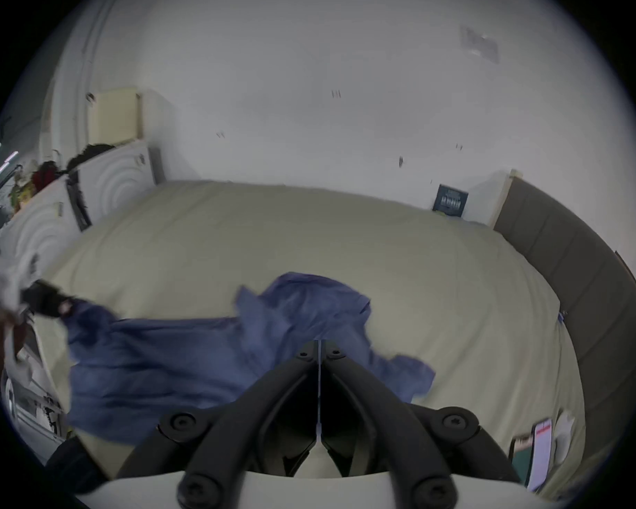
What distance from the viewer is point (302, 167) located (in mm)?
934

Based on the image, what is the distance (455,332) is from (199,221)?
29.72 inches

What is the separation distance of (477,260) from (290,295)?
22.62 inches

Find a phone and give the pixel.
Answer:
[541, 450]

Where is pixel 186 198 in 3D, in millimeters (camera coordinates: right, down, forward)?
(-588, -253, 736)

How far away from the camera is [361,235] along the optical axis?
1.824ft

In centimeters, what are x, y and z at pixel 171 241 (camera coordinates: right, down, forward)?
(-42.6, -4.0, 46.9)

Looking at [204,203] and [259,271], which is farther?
[204,203]

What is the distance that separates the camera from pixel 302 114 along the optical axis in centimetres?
78.1

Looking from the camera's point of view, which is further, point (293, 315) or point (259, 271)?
point (259, 271)

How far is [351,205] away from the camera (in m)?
0.737

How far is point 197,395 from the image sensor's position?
0.192 metres

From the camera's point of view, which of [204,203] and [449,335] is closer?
[449,335]

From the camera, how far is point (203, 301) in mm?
327

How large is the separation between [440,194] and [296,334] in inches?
37.72

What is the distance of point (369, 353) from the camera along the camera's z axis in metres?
0.261

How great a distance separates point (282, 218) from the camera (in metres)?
0.611

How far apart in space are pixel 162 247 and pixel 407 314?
2.089 feet

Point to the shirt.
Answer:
(202, 353)
